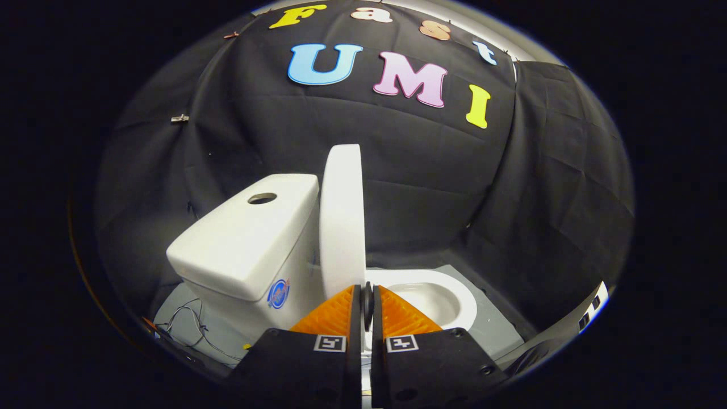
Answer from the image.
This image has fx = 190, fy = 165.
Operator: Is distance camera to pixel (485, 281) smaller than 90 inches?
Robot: Yep.
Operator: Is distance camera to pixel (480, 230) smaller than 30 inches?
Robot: Nope.
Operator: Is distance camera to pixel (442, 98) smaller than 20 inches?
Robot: Nope.
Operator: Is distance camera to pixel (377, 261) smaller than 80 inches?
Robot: Yep.
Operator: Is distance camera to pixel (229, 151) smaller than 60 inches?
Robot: Yep.
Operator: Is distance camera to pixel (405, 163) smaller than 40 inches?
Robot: Yep.
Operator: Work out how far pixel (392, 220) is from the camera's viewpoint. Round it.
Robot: ~39 inches.
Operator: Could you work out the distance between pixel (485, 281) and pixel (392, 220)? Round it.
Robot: ~34 inches.
